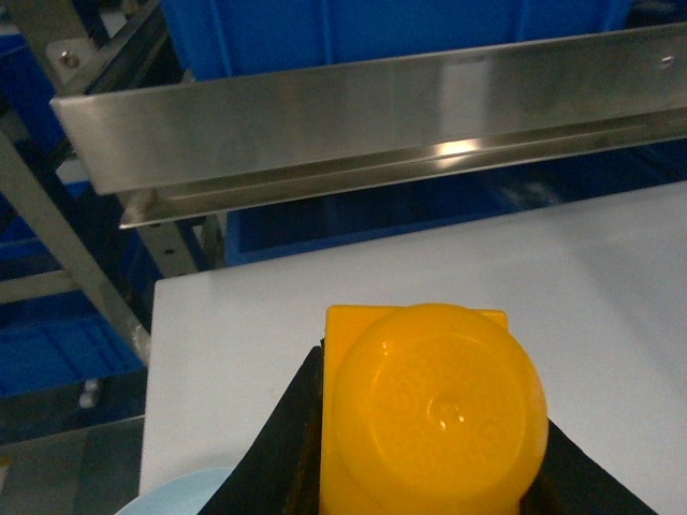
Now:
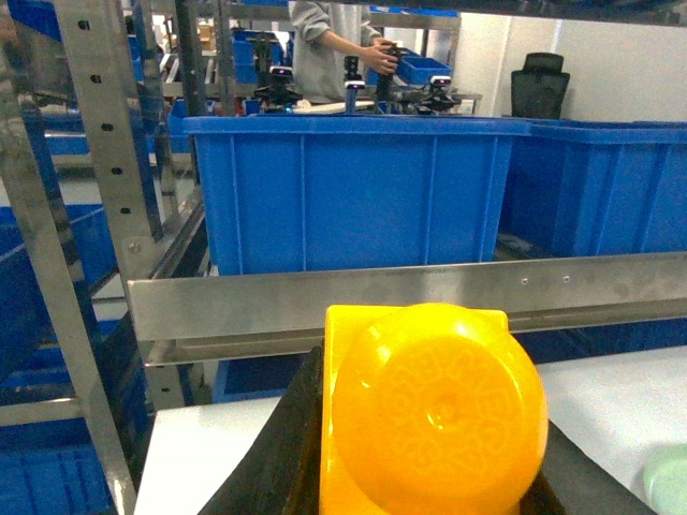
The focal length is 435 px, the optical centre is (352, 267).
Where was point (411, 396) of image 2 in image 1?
moved
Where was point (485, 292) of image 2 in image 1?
[602, 84]
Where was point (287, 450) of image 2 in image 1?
on the gripper
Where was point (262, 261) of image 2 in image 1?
[259, 51]
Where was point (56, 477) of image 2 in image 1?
[85, 343]
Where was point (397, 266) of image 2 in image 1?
[473, 48]
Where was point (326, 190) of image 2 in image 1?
out of view
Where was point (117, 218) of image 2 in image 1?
[21, 3]
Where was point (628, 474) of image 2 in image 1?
out of view
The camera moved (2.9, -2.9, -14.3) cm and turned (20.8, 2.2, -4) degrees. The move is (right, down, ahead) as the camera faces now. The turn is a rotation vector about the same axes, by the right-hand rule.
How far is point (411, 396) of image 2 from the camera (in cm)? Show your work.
In image 1: it moved, so can't triangulate
Depth by eye ~ 6.3 cm
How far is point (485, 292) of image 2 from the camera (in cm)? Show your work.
In image 1: (602, 84)
Lens distortion: small
Corrected for the turn = (602, 84) rotated by (-20.8, -2.2, 4) degrees = (569, 269)
Parallax in x = 569 - 485 = 84 px
Pixels from centre = 569 - 352 = 217 px
Depth = (focal length * move right - pixels from centre * move ahead) / parallax = (435 * 2.9 - 217 * (-14.3)) / 84 = (1261.5 - (-3103.1)) / 84 = 4364.6 / 84 = 52.0 cm
